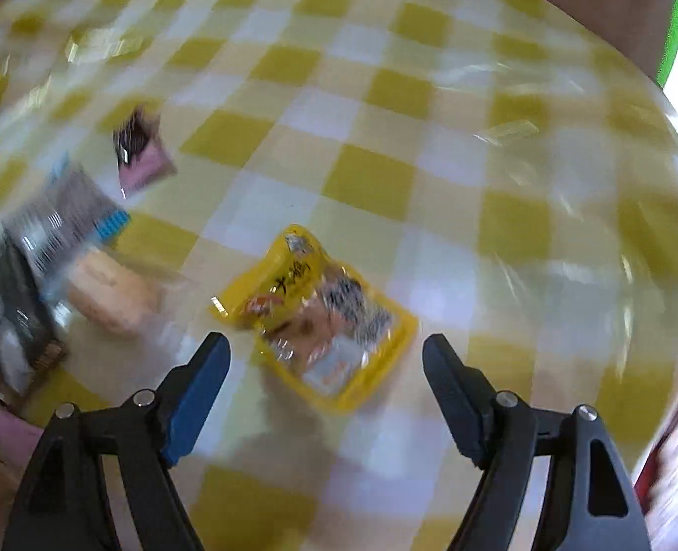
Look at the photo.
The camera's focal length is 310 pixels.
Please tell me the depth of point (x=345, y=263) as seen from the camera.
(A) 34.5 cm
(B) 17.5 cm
B
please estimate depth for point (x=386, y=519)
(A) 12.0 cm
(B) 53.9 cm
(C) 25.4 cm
A
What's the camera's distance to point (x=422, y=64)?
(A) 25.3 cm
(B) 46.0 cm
A
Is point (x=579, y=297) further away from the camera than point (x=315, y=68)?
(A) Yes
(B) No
B
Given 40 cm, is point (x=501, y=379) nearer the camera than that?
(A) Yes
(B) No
A
